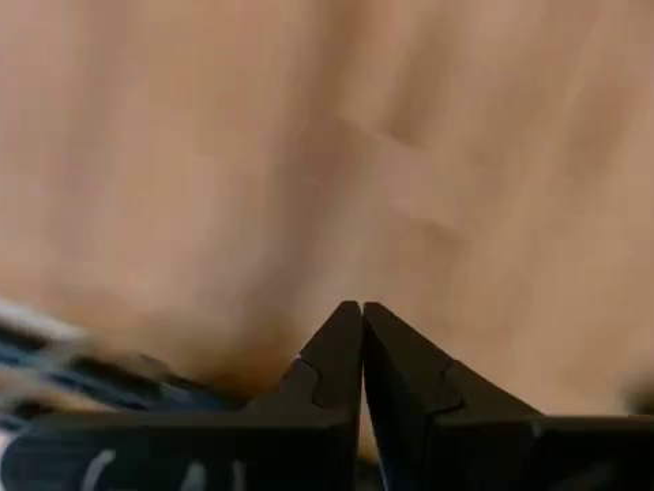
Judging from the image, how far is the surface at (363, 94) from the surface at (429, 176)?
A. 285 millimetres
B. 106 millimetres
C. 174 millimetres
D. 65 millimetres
D. 65 millimetres
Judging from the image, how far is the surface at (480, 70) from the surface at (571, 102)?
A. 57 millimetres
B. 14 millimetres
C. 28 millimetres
A. 57 millimetres
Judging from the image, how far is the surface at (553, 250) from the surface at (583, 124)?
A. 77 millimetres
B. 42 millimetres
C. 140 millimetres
A. 77 millimetres
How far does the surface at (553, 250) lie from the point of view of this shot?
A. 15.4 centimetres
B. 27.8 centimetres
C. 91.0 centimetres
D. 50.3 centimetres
B. 27.8 centimetres
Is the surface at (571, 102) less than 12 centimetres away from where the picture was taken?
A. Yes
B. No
B. No
